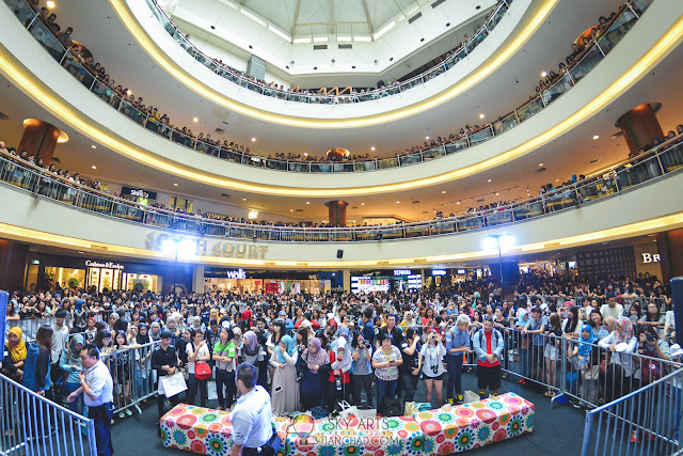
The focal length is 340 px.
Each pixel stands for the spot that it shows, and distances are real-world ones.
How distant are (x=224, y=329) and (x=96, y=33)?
54.6 ft

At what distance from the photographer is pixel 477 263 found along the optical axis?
1967cm

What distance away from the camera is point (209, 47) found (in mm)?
25344

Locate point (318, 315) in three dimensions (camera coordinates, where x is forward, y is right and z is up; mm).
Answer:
(10180, -689, -2628)

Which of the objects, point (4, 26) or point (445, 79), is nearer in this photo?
point (4, 26)

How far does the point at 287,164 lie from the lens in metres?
23.0

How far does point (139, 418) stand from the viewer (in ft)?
19.1

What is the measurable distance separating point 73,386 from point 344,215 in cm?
1997

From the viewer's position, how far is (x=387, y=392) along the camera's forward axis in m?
5.83

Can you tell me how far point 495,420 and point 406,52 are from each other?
89.3 ft

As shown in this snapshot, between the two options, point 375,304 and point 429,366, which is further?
point 375,304

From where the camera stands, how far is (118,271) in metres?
18.4

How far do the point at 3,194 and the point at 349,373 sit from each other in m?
11.1

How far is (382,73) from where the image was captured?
92.0 ft

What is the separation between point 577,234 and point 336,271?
1418 centimetres

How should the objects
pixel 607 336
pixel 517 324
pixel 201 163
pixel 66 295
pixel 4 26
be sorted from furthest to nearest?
pixel 201 163
pixel 66 295
pixel 4 26
pixel 517 324
pixel 607 336

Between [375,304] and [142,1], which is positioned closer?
[375,304]

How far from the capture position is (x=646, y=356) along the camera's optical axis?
4707 mm

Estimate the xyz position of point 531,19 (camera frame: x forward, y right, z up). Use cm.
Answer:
(1532, 861, 941)

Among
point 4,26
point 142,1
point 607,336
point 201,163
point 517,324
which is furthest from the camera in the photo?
point 201,163

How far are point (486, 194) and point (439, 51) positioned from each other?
38.5 ft

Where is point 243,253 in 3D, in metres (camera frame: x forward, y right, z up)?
(18.91, -5.45, -1.43)

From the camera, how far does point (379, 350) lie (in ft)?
19.0
